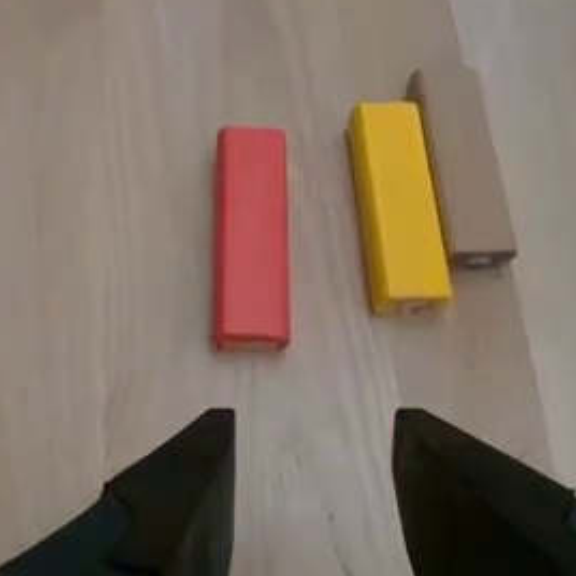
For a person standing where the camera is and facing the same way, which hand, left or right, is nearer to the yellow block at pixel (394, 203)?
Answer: Right.
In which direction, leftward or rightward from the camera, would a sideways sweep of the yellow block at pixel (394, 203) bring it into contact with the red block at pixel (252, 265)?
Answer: Leftward.
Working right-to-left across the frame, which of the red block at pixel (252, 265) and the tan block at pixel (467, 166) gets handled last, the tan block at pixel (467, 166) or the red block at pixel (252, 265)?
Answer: The red block.
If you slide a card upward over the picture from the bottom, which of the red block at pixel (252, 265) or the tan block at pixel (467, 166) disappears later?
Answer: The tan block.
